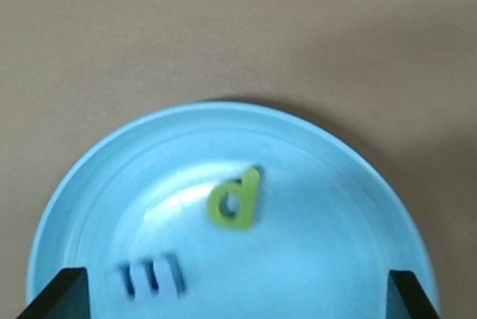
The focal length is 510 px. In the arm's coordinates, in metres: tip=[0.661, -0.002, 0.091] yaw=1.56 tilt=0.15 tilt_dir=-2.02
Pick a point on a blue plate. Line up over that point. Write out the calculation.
Blue plate: at (330, 231)
Where the gripper would land: (273, 224)
Offset right in the picture ≈ 0.029 m
Offset up in the picture ≈ -0.002 m
Picture right, in the arm's axes = (cos(yaw), sin(yaw)) = (cos(1.56), sin(1.56)) = (0.011, 1.000)
Picture up, in the arm's axes = (-sin(yaw), cos(yaw)) = (-1.000, 0.011)
Move = offset right * picture right + offset up * picture up = 0.029 * (0.011, 1.000) + (-0.002) * (-1.000, 0.011) = (0.002, 0.029) m
Target = tip + move = (0.661, -0.002) + (0.002, 0.029) = (0.663, 0.027) m
Length of the move = sqrt(0.002^2 + 0.029^2) = 0.029 m
Lined up before the move (within 0.02 m)? 0.029 >= 0.02, so no
